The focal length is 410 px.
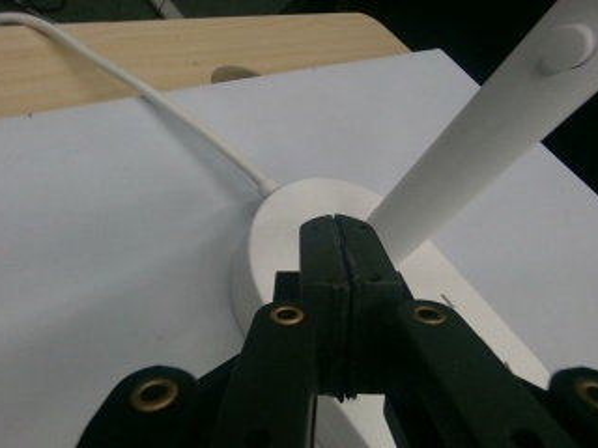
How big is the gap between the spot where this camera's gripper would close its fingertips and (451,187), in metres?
0.045

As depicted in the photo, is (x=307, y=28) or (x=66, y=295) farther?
(x=307, y=28)

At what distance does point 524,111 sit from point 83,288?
16.1cm

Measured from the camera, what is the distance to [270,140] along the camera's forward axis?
0.250 m

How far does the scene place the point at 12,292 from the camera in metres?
0.147

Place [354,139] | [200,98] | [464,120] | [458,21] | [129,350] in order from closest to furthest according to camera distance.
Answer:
[464,120] < [129,350] < [200,98] < [354,139] < [458,21]

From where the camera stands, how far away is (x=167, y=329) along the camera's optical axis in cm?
16.1

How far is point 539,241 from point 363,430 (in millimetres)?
232

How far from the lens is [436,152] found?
0.412 ft

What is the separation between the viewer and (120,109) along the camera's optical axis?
0.714 feet

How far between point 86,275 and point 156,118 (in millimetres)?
101

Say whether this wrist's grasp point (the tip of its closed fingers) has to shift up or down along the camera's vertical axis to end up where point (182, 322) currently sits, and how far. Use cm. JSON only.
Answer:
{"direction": "down", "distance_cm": 3.2}

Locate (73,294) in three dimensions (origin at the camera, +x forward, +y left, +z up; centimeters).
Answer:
(15.5, 8.7, -2.7)

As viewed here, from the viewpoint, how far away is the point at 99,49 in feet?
0.891

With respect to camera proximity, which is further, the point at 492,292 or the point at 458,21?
the point at 458,21

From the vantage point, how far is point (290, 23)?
0.397m

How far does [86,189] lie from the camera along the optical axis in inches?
7.18

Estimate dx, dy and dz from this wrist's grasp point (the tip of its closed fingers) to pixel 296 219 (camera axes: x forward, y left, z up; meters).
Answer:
(0.066, 0.010, 0.010)

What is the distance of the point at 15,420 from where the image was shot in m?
0.127

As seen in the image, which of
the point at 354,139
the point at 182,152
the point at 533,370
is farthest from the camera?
the point at 354,139

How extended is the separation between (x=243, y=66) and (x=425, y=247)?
21.3cm

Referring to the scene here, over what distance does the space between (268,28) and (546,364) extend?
0.343 m

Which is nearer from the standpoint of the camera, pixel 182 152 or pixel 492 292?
pixel 182 152

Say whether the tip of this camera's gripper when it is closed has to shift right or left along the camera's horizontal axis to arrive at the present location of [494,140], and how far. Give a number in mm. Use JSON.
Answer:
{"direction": "right", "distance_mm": 45}

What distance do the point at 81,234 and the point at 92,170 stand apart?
35 millimetres

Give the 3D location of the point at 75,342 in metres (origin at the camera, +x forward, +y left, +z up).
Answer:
(0.146, 0.081, -0.043)

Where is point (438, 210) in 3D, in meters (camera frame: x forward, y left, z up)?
(0.134, -0.046, 0.005)
